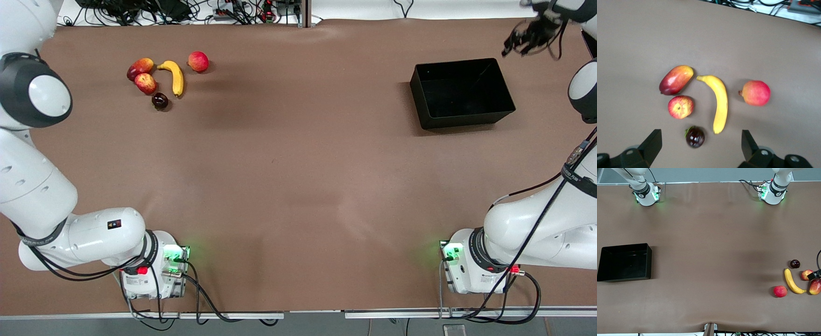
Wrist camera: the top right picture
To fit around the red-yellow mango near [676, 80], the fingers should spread 63 mm.
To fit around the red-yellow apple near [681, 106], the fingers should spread 76 mm.
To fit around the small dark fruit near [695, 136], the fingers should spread 57 mm.
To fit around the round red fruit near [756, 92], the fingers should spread 78 mm.
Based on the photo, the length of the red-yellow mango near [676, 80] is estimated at 117 mm.
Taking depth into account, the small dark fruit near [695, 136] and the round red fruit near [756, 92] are 217 mm apart.
